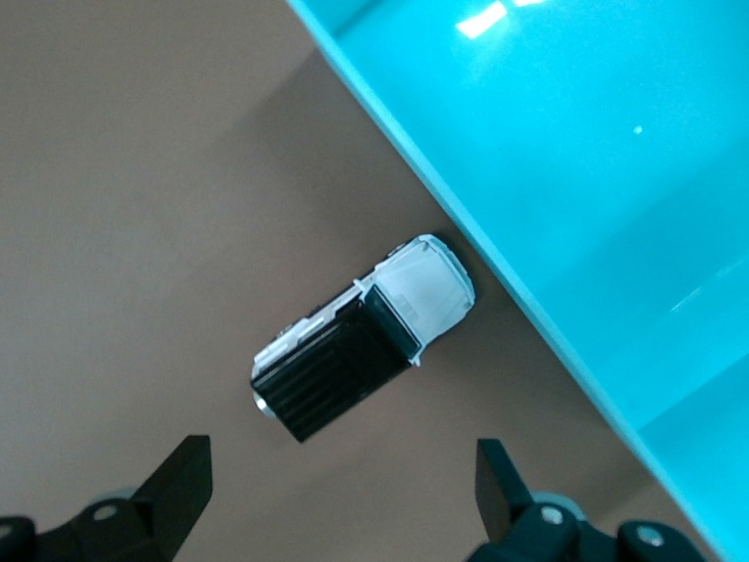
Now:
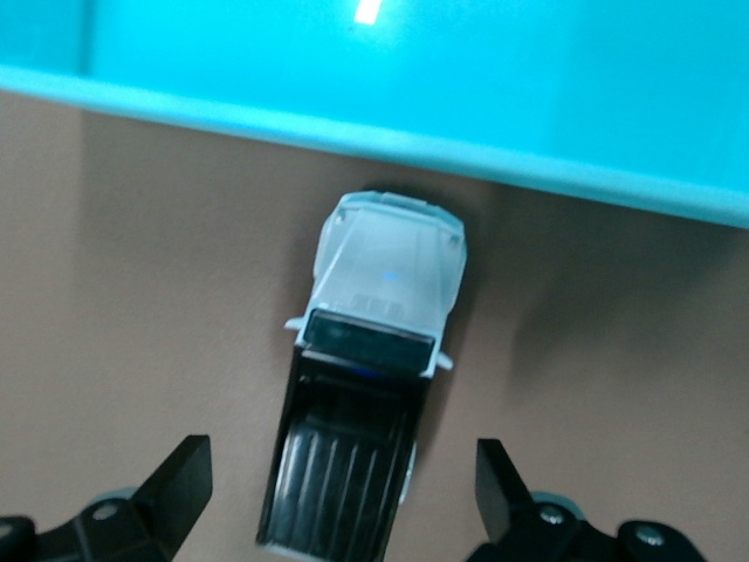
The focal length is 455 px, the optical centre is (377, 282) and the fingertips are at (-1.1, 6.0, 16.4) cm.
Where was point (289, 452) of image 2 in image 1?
[310, 349]
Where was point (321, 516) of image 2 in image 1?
[298, 393]
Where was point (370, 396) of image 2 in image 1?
[375, 351]
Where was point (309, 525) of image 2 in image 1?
[287, 393]
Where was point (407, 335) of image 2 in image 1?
[410, 334]
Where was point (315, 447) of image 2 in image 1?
[326, 356]
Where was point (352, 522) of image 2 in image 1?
[313, 407]
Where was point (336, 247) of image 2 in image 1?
[408, 262]
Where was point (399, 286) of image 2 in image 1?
[425, 307]
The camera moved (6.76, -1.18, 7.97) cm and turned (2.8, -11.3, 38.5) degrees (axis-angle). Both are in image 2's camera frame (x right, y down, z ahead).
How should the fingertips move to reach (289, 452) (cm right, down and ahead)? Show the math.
In image 1: (310, 349)
Lens distortion: small
With the camera's turn undone = (310, 349) rotated by (-2.8, 11.3, -38.5) degrees = (457, 369)
Shift in x = 457 - 289 = 168 px
Pixels from centre = 457 - 377 = 80 px
Depth = (focal length * move right - pixels from centre * move ahead) / shift = (455 * 6.76 - 80 * 7.97) / 168 = (3075.8 - 637.6) / 168 = 2438.2 / 168 = 14.5 cm
Right of the camera = (x - centre x) * depth / focal length = (289 - 377) * 14.5 / 455 = -2.8 cm
Down from the camera = (y - centre y) * depth / focal length = (452 - 282) * 14.5 / 455 = 5.4 cm
From the fingertips = (right, down, depth) - fingertips = (-2.8, 5.4, 14.5) - (-1.1, 6.0, 16.4) = (-1.7, -0.6, -1.9) cm
If I closed now, would that point be between the fingertips? yes
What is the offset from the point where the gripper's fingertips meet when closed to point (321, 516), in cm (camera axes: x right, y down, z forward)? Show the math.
In image 1: (298, 393)
Lens distortion: small
With the camera's turn undone = (298, 393) rotated by (-2.8, 11.3, -38.5) degrees = (476, 412)
Shift in x = 476 - 321 = 155 px
Pixels from centre = 476 - 377 = 99 px
Depth = (focal length * move right - pixels from centre * move ahead) / shift = (455 * 6.76 - 99 * 7.97) / 155 = (3075.8 - 789.03) / 155 = 2286.77 / 155 = 14.8 cm
Right of the camera = (x - centre x) * depth / focal length = (321 - 377) * 14.8 / 455 = -1.8 cm
Down from the camera = (y - centre y) * depth / focal length = (516 - 282) * 14.8 / 455 = 7.6 cm
From the fingertips = (right, down, depth) - fingertips = (-1.8, 7.6, 14.8) - (-1.1, 6.0, 16.4) = (-0.7, 1.6, -1.6) cm
If I closed now, would that point be between the fingertips? maybe
